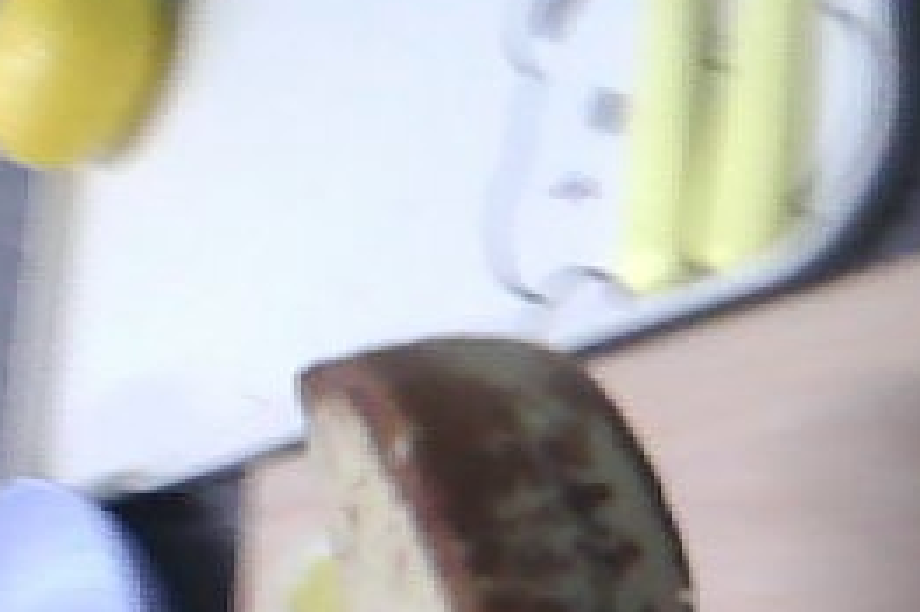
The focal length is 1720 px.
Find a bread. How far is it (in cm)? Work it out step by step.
Location: (508, 547)
Opposite edges: (355, 611), (681, 546)
Apparent size = sqrt((681 - 355)^2 + (611 - 546)^2) = 332 px
True size ≈ 2.3 cm
Distance = focal length * true size / apparent size = 1720 * 2.3 / 332 = 11.9 cm
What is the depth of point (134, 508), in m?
0.529
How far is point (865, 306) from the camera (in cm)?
30.4
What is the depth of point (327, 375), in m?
0.122
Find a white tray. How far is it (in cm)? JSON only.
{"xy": [376, 155], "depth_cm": 47.2}
